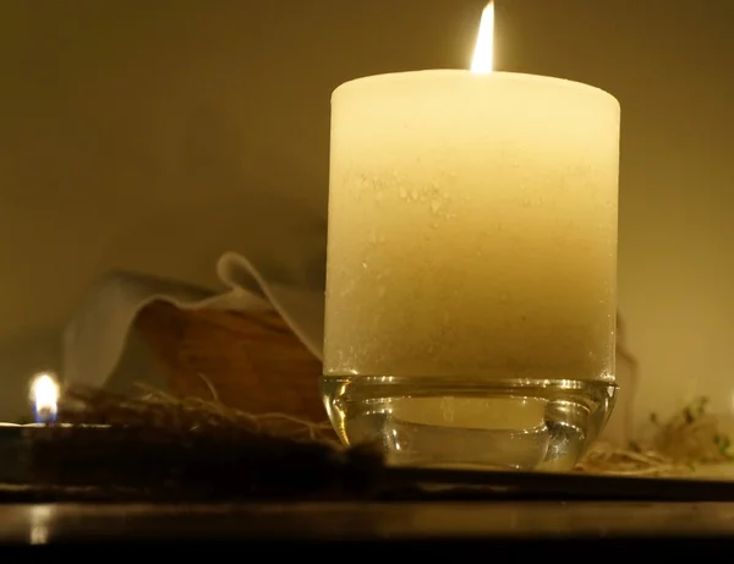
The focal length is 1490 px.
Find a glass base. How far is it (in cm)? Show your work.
Pixel: (470, 420)
Opposite edges: (328, 412), (602, 425)
Size in pixels = √((602 - 328)² + (425 - 412)²) = 274 px
Physical size ≈ 6.8 cm
Depth = focal length · physical size / size in pixels = 1490 · 6.8 / 274 = 37.0 cm
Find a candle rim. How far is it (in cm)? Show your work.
Pixel: (474, 76)
Opposite edges: (334, 88), (618, 100)
Size in pixels = √((618 - 334)² + (100 - 88)²) = 284 px
Physical size ≈ 7.2 cm
Depth = focal length · physical size / size in pixels = 1490 · 7.2 / 284 = 37.8 cm
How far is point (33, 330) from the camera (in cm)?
51.7
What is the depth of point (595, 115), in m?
0.386
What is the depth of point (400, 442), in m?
0.371
